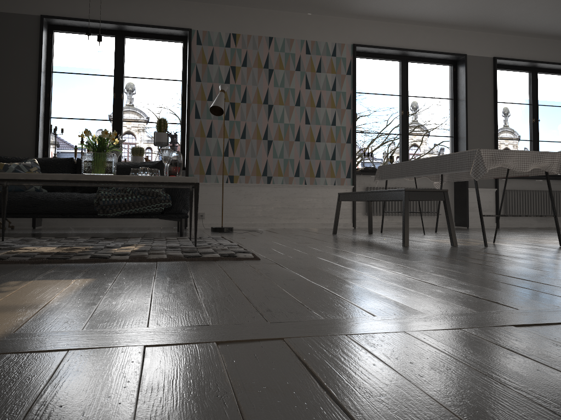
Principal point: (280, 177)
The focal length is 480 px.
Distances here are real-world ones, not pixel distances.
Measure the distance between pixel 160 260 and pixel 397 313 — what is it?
1.59m

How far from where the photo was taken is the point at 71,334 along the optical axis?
3.81 feet

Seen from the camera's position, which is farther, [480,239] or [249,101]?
[249,101]

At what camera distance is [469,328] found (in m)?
1.26

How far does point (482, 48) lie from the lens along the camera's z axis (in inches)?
292

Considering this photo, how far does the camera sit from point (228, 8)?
21.4 ft

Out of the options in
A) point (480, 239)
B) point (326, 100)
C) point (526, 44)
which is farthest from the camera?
point (526, 44)

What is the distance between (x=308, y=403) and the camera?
785mm

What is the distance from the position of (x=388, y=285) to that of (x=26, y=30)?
579 centimetres

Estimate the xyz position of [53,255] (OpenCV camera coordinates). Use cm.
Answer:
(-129, 45, 276)

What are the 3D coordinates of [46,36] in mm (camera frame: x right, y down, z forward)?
(-2954, -1774, 6129)

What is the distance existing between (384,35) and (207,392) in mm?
6892

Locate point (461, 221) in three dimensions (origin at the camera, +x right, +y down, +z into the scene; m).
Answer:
(2.72, 0.67, 7.31)

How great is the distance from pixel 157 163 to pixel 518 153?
3.47 metres

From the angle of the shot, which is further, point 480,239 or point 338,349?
point 480,239

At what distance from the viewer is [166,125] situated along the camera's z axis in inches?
246

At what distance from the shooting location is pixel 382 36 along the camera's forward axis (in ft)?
23.1

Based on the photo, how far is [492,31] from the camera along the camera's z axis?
7396 mm

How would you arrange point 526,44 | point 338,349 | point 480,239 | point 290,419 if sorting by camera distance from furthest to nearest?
1. point 526,44
2. point 480,239
3. point 338,349
4. point 290,419

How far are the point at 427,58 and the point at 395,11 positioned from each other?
110 cm

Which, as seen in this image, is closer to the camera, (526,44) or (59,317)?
(59,317)

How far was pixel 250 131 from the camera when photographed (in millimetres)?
6514

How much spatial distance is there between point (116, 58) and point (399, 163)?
389cm
